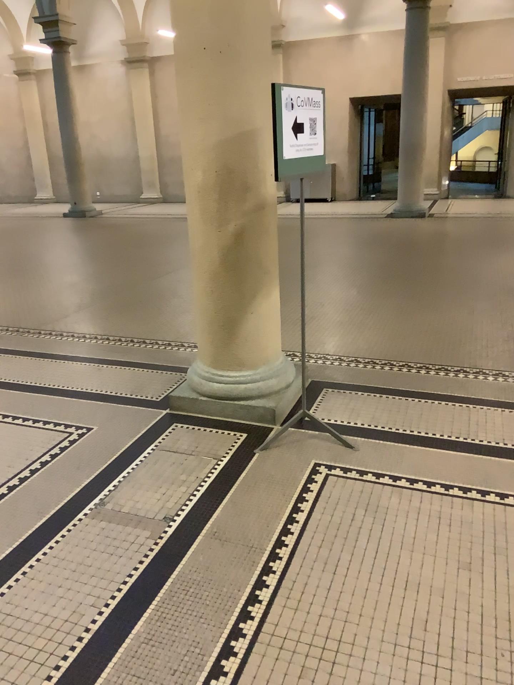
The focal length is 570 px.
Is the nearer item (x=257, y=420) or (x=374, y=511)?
(x=374, y=511)

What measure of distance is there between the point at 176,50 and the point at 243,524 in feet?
7.84

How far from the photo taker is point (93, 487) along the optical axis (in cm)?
281

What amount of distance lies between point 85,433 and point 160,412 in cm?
48

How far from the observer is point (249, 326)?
134 inches

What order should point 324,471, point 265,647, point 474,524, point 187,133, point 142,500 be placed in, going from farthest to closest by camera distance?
point 187,133
point 324,471
point 142,500
point 474,524
point 265,647

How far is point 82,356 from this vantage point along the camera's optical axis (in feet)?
15.0

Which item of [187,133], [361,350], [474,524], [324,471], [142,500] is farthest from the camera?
[361,350]

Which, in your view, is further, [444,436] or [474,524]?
[444,436]

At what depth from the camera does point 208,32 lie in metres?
2.89

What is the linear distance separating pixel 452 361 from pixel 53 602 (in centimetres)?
313

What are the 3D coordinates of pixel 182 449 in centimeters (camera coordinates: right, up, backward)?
(-41, -63, -313)

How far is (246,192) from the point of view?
10.5ft

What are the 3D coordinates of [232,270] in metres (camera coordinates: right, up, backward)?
(-0.13, 0.37, -3.28)

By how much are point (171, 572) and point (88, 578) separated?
1.05 ft

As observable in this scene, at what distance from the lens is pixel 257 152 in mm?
3158

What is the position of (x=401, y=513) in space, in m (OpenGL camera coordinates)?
(0.64, -0.79, -2.50)

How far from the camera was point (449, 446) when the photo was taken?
9.90ft

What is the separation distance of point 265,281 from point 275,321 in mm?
308

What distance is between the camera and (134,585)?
2.14 m

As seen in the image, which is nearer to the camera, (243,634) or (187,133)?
(243,634)

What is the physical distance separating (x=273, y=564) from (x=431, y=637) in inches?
24.7

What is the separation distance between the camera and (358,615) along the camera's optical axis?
198 cm
